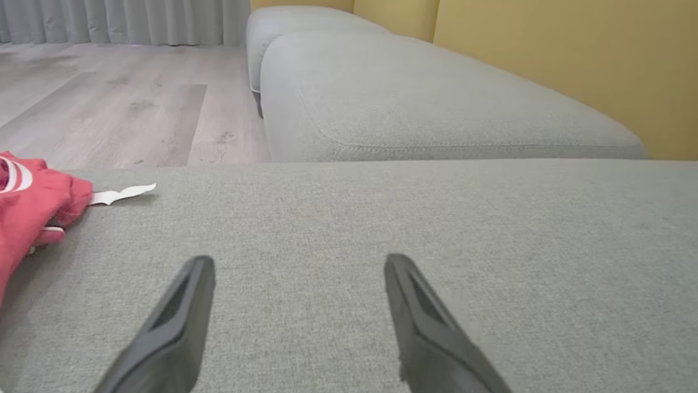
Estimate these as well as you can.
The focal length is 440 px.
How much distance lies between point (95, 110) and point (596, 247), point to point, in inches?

roughly 75.9 in

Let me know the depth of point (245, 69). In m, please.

roughly 2.664 m

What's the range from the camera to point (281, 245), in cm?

roughly 28.1 cm

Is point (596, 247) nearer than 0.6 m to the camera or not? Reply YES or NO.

YES

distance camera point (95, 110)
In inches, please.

roughly 68.6 in

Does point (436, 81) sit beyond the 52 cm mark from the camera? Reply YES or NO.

YES

